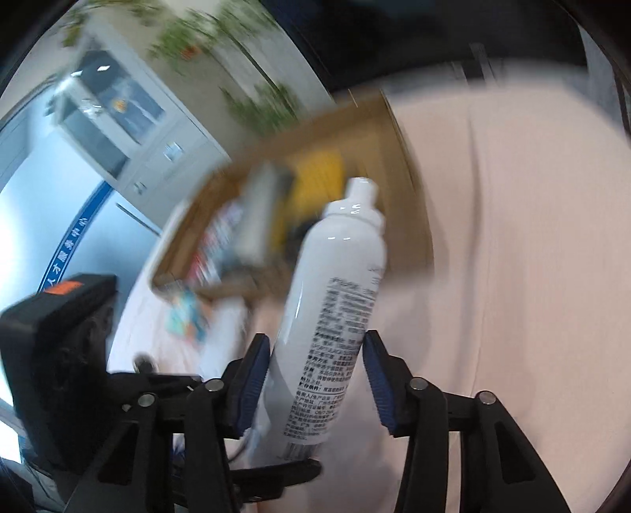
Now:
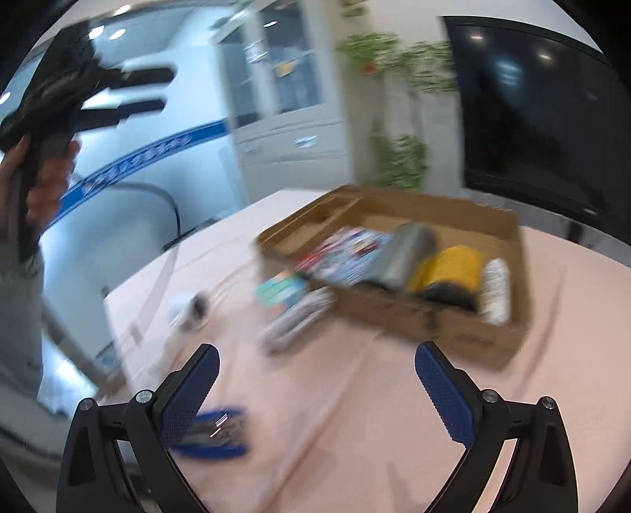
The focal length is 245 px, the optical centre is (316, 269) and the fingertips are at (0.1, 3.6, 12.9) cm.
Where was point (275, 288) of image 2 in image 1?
[178, 316]
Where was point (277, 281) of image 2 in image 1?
[177, 309]
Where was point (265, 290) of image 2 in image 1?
[174, 323]
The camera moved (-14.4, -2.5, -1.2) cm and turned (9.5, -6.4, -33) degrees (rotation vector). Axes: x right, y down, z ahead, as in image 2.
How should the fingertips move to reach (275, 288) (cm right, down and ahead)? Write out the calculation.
In image 1: (178, 316)
Lens distortion: too large to triangulate
Estimated depth ≈ 36.1 cm
Right of the camera ≈ -6.2 cm
Down from the camera ≈ 2.8 cm
Offset = (right, down, depth) - fingertips = (-6.2, 2.8, 36.1) - (0.1, 3.6, 12.9) = (-6.3, -0.8, 23.2) cm
Would the fingertips close on that exact spot? no
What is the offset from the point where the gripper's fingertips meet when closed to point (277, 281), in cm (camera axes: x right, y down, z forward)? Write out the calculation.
In image 1: (177, 309)
Lens distortion: too large to triangulate
Estimated depth ≈ 36.9 cm
Right of the camera = (x - centre x) × depth / focal length = (277 - 316) × 36.9 / 245 = -5.9 cm
Down from the camera = (y - centre y) × depth / focal length = (281 - 269) × 36.9 / 245 = 1.8 cm
Offset = (right, down, depth) - fingertips = (-5.9, 1.8, 36.9) - (0.1, 3.6, 12.9) = (-6.0, -1.8, 24.0) cm
Would the fingertips close on that exact spot? no
